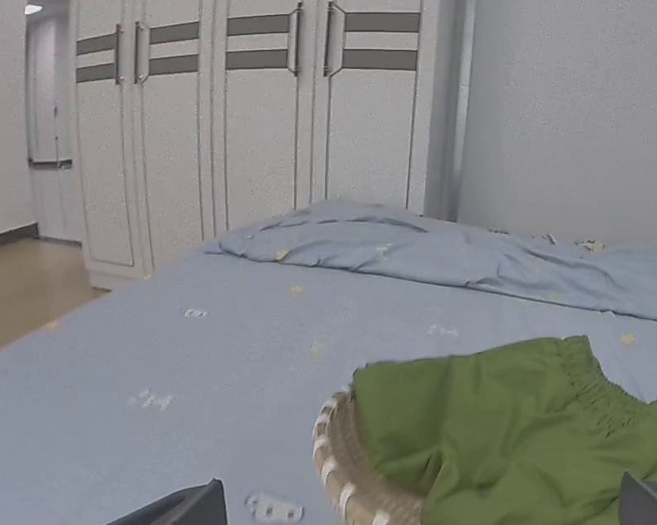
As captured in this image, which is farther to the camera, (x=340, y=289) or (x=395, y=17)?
(x=395, y=17)

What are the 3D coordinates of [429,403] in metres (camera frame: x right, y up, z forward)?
(0.087, -0.126, 0.366)

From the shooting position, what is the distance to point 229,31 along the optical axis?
4.761 feet

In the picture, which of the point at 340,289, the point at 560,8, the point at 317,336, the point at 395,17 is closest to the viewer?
the point at 317,336

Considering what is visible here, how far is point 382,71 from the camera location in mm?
1303

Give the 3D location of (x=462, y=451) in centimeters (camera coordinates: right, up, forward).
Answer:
(11.7, -17.3, 35.7)

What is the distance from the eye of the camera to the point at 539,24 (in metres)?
1.491

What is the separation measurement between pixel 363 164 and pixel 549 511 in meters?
1.285

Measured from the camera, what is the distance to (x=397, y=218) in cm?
114.3

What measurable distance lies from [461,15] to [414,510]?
1835 mm

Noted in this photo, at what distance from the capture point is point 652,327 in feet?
2.135

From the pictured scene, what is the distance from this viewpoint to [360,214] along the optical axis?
3.852ft

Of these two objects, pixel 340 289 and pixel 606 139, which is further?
pixel 606 139

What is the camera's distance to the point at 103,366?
22.31 inches

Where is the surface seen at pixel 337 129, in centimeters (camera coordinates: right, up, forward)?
(2.0, 44.3, 141.4)

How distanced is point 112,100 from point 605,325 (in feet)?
6.341

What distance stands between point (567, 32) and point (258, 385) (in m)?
1.773

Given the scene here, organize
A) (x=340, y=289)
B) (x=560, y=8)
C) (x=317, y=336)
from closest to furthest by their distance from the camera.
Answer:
1. (x=317, y=336)
2. (x=340, y=289)
3. (x=560, y=8)

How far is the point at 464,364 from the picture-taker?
1.327ft

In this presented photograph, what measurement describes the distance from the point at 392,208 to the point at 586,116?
3.156ft

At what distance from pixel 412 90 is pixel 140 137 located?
1.120 metres

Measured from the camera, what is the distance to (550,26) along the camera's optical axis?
147.7cm

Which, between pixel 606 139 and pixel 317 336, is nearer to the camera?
pixel 317 336
